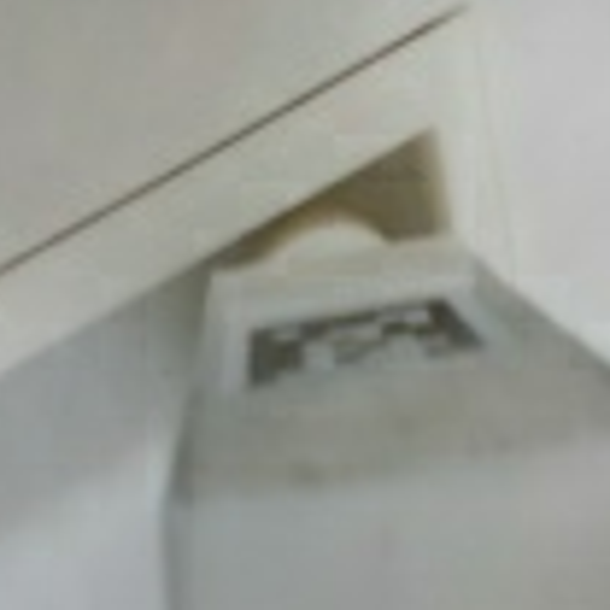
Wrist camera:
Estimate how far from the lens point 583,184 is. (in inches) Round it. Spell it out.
five inches

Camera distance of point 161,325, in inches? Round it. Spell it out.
six inches

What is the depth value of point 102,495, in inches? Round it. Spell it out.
six inches

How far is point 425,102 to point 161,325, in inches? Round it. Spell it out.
two inches

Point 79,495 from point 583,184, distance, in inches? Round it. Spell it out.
three inches

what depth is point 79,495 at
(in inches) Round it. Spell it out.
six inches

